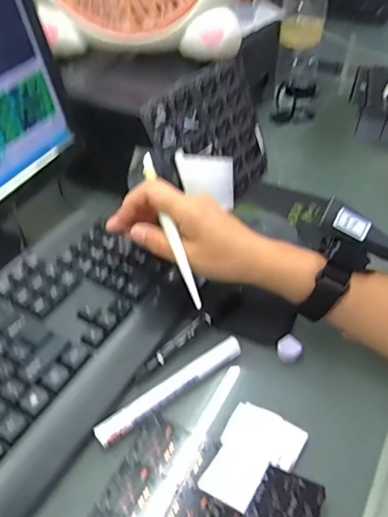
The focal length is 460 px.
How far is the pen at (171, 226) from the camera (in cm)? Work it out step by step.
Edge pixels: (144, 153), (199, 310)
Actual span across the view ≈ 14.2 cm
Apparent span = √((199 − 144)² + (310 − 153)²) = 166 px
Distance from the camera = focal length × actual span / apparent span = 460 × 14.2 / 166 = 39.3 cm
